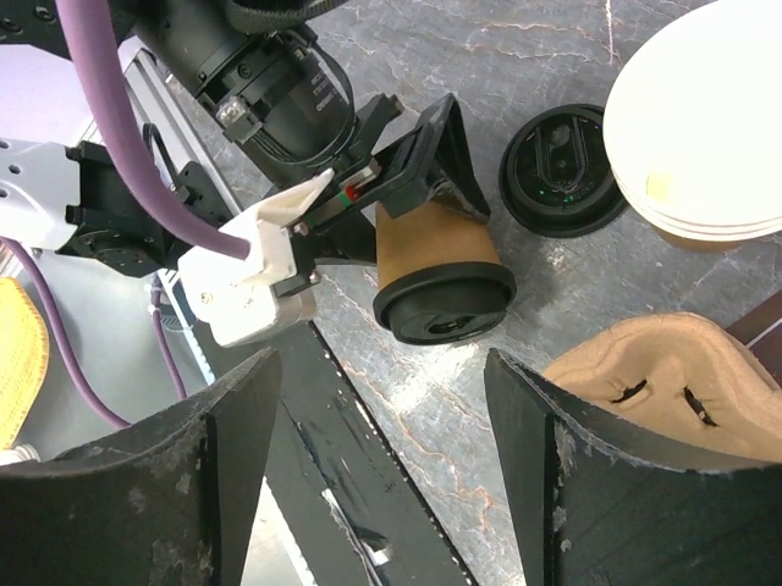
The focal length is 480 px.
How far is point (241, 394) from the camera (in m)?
0.110
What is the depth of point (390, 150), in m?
0.232
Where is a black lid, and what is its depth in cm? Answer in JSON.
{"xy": [560, 192], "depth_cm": 30.2}
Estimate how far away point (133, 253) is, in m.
0.360
